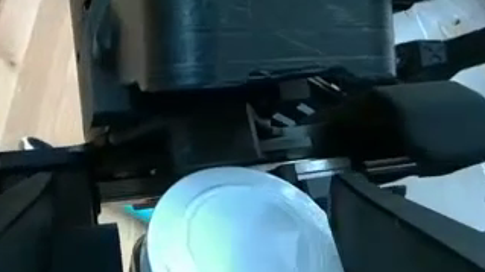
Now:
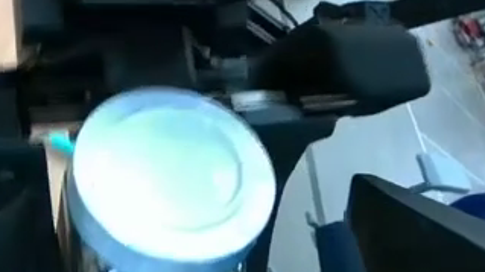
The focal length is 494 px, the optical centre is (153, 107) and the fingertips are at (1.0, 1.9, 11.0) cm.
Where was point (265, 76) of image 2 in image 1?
[328, 143]
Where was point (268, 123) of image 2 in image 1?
[333, 192]
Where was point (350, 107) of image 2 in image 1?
[416, 168]
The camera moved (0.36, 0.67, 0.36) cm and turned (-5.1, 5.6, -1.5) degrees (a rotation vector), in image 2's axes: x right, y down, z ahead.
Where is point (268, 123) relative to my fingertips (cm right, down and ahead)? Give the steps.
In image 1: (333, 192)
Lens distortion: small
With the camera's turn undone = (333, 192) rotated by (5.1, -5.6, 1.5) degrees = (277, 149)
Parallax in y = 149 - 123 = 26 px
Pixels from centre = 149 - 107 = 42 px
Depth = (focal length * move down - pixels from centre * move ahead) / parallax = (494 * 0.67 - 42 * 0.36) / 26 = (330.98 - 15.12) / 26 = 315.86 / 26 = 12.1 cm
Right of the camera = (x - centre x) * depth / focal length = (268 - 153) * 12.1 / 494 = 2.8 cm
Down from the camera = (y - centre y) * depth / focal length = (123 - 107) * 12.1 / 494 = 0.4 cm
Offset = (right, down, depth) - fingertips = (2.8, 0.4, 12.1) - (1.0, 1.9, 11.0) = (1.8, -1.5, 1.1) cm
Between the fingers? no
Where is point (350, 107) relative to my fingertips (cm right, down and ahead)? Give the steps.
In image 1: (416, 168)
Lens distortion: small
With the camera's turn undone = (416, 168) rotated by (5.1, -5.6, 1.5) degrees = (354, 128)
Parallax in y = 128 - 107 = 21 px
Pixels from centre = 128 - 107 = 21 px
Depth = (focal length * move down - pixels from centre * move ahead) / parallax = (494 * 0.67 - 21 * 0.36) / 21 = (330.98 - 7.56) / 21 = 323.42 / 21 = 15.4 cm
Right of the camera = (x - centre x) * depth / focal length = (350 - 153) * 15.4 / 494 = 6.1 cm
Down from the camera = (y - centre y) * depth / focal length = (107 - 107) * 15.4 / 494 = 0.0 cm
Offset = (right, down, depth) - fingertips = (6.1, 0.0, 15.4) - (1.0, 1.9, 11.0) = (5.1, -1.9, 4.4) cm
Between the fingers? no
